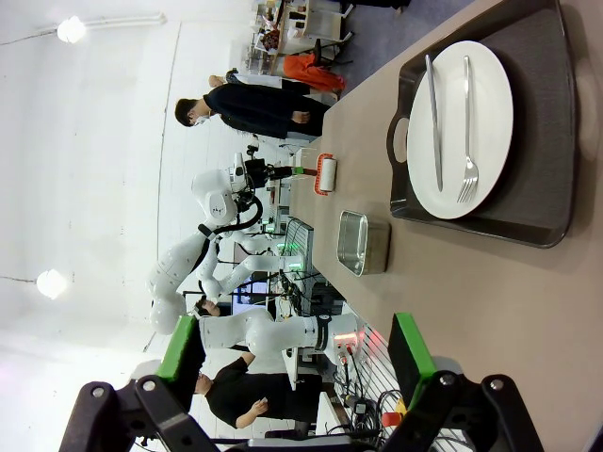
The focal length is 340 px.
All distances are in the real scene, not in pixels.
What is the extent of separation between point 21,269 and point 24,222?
2.265ft

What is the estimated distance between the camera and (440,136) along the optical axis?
48.4cm

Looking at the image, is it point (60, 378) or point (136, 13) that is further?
point (136, 13)

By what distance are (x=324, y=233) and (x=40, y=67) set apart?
16.414ft

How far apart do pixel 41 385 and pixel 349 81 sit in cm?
501.3

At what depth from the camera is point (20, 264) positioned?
12.062 feet

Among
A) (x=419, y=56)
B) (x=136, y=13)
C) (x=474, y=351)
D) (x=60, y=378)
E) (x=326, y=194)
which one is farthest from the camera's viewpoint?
(x=136, y=13)

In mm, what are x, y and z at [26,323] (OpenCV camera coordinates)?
(-3867, 1266, 3554)

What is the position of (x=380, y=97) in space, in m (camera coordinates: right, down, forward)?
(0.184, -0.323, 0.755)

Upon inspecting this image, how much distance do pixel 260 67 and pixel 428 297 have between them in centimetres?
443.1

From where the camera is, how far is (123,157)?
13.012 feet

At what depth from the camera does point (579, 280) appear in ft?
0.81

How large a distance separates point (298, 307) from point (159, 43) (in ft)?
12.90

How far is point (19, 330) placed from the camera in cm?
335.5

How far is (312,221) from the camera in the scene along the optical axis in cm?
229.5

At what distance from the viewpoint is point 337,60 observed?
406.1 centimetres

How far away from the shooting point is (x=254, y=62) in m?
4.19

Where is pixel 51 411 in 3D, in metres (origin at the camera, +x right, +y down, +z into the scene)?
(-2.625, 1.859, 2.518)

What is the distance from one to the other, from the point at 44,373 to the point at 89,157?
2.79 metres

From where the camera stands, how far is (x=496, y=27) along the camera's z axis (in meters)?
0.34

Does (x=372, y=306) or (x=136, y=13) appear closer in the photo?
(x=372, y=306)

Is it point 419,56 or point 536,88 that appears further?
point 419,56

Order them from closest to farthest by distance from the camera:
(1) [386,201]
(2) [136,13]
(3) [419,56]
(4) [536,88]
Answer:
(4) [536,88] → (3) [419,56] → (1) [386,201] → (2) [136,13]
